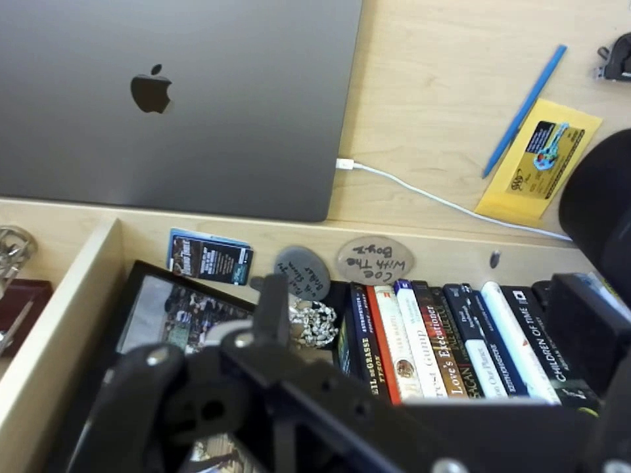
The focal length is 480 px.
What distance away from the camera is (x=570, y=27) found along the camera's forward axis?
0.44 metres

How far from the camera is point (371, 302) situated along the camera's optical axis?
21.88 inches

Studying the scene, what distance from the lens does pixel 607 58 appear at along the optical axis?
1.486ft

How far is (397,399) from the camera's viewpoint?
17.65 inches

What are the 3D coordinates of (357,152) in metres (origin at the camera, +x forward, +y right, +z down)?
(0.507, 0.045, -0.089)

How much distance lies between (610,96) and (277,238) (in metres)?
0.38

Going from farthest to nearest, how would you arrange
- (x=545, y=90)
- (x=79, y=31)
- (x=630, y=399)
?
(x=545, y=90), (x=79, y=31), (x=630, y=399)

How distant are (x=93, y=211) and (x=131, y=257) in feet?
0.23

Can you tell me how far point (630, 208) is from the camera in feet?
1.47

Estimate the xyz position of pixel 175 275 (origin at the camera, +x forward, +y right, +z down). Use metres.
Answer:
(0.570, -0.164, 0.046)

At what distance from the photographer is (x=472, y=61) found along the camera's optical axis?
18.09 inches

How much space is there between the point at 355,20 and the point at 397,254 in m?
0.26

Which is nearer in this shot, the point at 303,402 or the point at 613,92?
the point at 303,402

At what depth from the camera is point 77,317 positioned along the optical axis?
42.3 cm

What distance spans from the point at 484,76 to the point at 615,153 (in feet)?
0.53

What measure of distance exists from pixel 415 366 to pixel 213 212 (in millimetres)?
268

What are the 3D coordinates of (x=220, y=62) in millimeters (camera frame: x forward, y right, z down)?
(437, -85, -157)

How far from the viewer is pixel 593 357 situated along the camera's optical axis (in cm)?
13.0

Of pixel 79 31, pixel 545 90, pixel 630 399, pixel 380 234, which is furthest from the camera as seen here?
pixel 380 234

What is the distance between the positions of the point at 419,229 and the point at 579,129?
0.20 metres

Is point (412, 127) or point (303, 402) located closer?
point (303, 402)

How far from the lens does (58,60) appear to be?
0.43m
